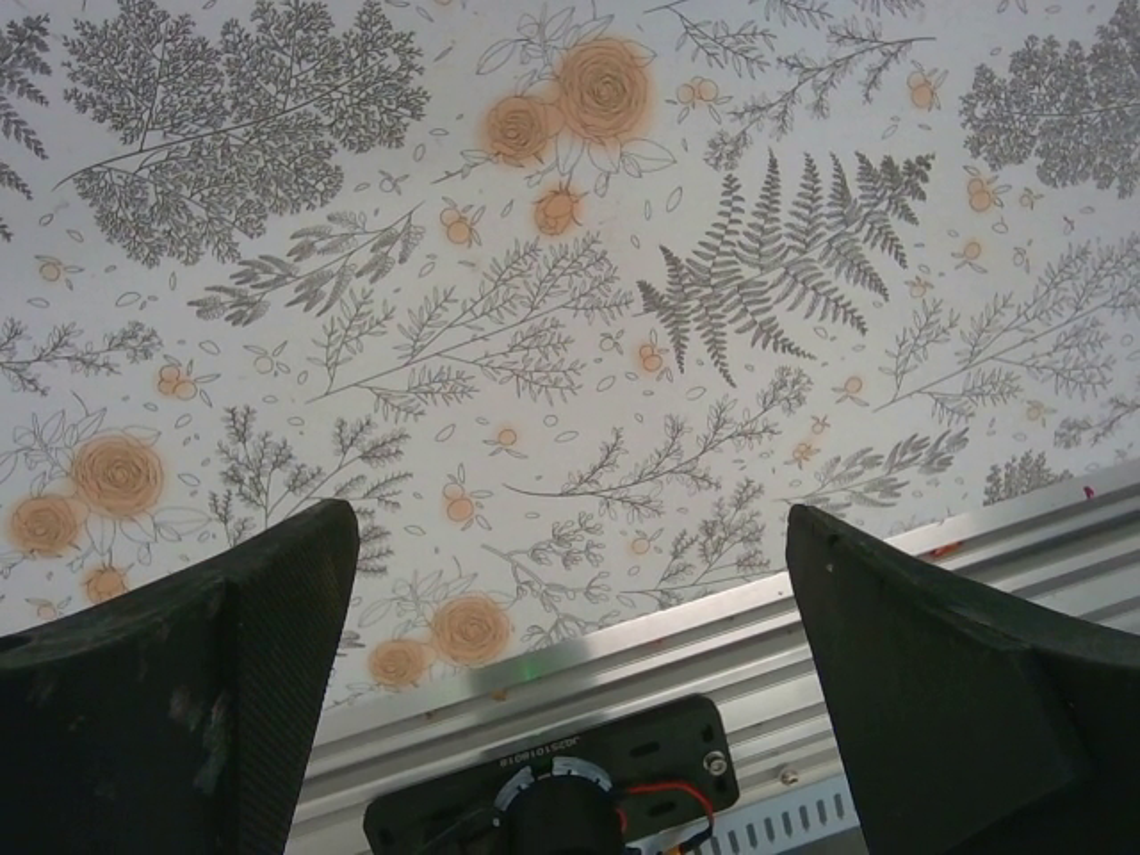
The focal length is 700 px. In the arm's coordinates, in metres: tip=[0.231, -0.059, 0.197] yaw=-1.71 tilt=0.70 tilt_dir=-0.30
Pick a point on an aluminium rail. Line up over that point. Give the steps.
Aluminium rail: at (1058, 547)
Going straight down, the gripper lands at: (522, 397)
Gap right in the image ≈ 0.305 m
Gap up in the image ≈ -0.095 m
Image right, in the arm's axes = (cos(yaw), sin(yaw)) = (cos(-1.71), sin(-1.71)) = (-0.139, -0.990)
Image up, in the arm's axes = (-sin(yaw), cos(yaw)) = (0.990, -0.139)
Move = gap right * image right + gap up * image up = 0.305 * (-0.139, -0.990) + (-0.095) * (0.990, -0.139) = (-0.136, -0.289) m
Goal = tip + move = (0.231, -0.059) + (-0.136, -0.289) = (0.095, -0.348) m
Distance to move = sqrt((-0.136)^2 + (-0.289)^2) = 0.319 m
Already lined up (within 0.02 m)? 0.319 >= 0.02, so no
